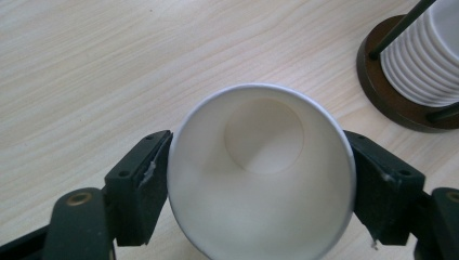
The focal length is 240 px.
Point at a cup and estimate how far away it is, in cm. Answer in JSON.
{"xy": [262, 170], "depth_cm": 13.1}
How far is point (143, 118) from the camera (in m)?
0.179
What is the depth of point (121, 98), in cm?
18.3
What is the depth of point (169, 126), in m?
0.178
